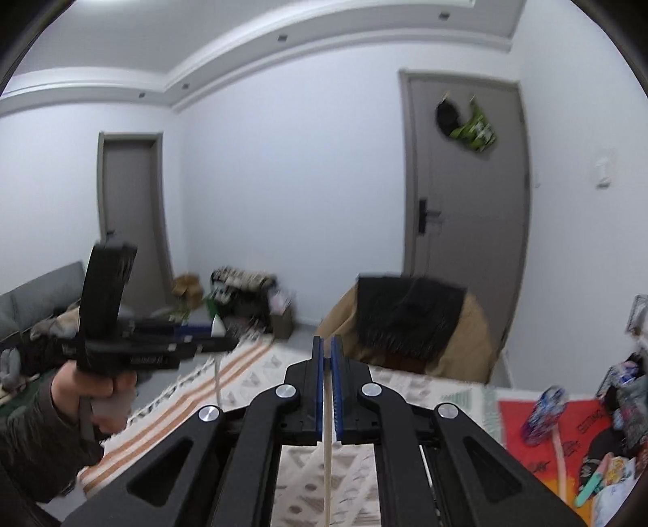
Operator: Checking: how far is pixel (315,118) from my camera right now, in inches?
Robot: Its depth is about 61.3 inches.
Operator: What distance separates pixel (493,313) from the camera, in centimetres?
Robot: Close to 148.7 centimetres.
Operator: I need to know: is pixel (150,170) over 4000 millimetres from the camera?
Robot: no
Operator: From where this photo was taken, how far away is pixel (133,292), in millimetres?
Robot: About 2097 millimetres.
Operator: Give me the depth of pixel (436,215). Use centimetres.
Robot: Roughly 146.9 centimetres from the viewpoint.
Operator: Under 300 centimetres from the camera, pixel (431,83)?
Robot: yes
